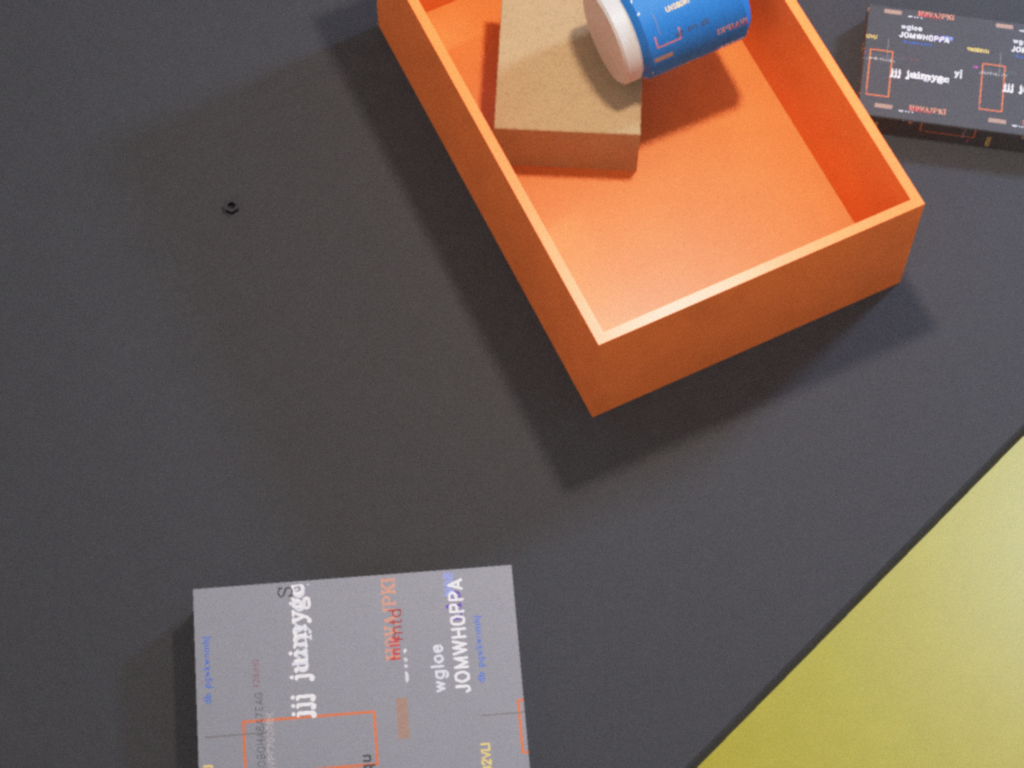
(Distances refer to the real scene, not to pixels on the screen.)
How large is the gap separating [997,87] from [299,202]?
54.7 cm

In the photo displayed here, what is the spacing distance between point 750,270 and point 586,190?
0.207 metres

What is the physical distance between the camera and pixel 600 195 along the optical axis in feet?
6.289

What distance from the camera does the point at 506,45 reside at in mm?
1911

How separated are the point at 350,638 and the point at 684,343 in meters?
0.320

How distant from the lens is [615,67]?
1871 mm

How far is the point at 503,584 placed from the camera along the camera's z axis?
1751mm

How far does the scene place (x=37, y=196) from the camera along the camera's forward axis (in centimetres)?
191.6

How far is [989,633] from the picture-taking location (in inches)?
108.52

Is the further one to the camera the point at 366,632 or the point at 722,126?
the point at 722,126

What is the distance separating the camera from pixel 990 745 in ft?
8.863

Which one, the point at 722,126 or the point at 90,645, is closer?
the point at 90,645

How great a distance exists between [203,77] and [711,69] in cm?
39.9

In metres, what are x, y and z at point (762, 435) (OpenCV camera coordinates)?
(0.184, 0.038, 1.834)

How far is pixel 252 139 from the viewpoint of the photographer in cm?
194.0

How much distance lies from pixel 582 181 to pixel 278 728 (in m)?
0.495

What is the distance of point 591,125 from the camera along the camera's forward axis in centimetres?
188.0

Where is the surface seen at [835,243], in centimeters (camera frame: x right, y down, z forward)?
(22.9, -9.9, 176.9)

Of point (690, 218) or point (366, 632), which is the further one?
point (690, 218)

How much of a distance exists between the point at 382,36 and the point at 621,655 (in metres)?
0.547

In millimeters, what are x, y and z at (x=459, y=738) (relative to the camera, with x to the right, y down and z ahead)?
(-36, 241, 1702)
